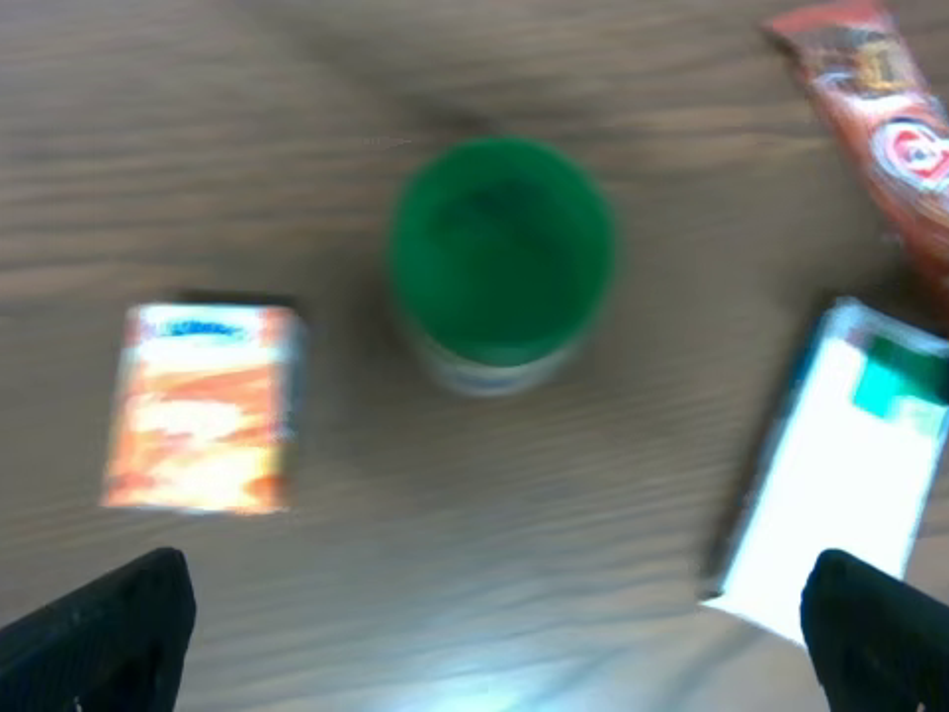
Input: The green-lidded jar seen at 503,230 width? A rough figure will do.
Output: I'd say 6cm.
